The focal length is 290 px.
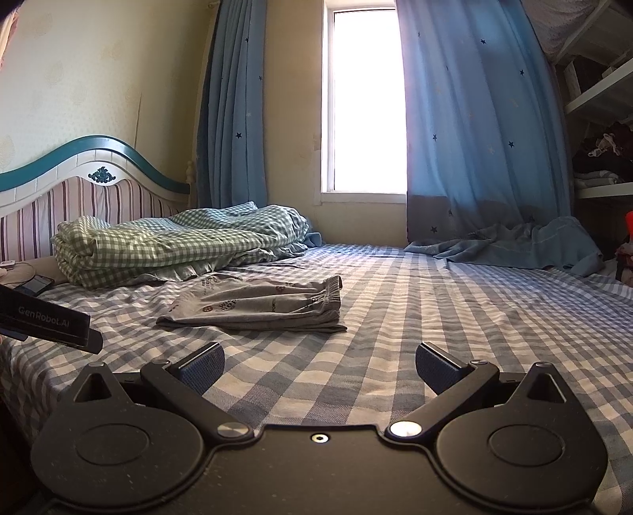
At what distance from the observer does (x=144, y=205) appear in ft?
4.50

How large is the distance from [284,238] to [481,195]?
107.1cm

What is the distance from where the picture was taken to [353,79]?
1.54 metres

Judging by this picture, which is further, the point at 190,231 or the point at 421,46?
the point at 421,46

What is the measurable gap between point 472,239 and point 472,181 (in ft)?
1.11

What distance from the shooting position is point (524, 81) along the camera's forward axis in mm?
1098

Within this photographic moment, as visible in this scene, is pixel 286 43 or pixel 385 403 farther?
pixel 286 43

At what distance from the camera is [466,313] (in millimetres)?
487

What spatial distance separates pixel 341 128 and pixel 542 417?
179.9cm

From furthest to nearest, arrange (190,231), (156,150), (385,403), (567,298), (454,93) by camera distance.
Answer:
(156,150), (454,93), (190,231), (567,298), (385,403)

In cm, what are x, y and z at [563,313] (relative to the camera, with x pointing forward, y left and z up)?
(44.8, -49.2, -8.2)

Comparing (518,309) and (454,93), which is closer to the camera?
(518,309)

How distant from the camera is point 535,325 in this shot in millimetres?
396

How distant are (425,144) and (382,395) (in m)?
1.52

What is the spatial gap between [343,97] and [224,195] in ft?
3.08

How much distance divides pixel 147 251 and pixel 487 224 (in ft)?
4.99

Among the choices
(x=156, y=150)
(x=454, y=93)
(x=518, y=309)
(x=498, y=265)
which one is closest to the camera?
(x=518, y=309)

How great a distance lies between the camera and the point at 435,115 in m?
1.37

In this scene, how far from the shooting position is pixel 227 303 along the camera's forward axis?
0.47m

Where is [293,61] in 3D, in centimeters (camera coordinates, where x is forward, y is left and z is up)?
(153.5, 17.8, 134.9)

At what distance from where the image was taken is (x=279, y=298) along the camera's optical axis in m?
0.47

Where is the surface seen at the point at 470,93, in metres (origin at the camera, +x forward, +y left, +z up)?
(1.265, -0.828, 0.998)

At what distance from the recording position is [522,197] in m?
1.29
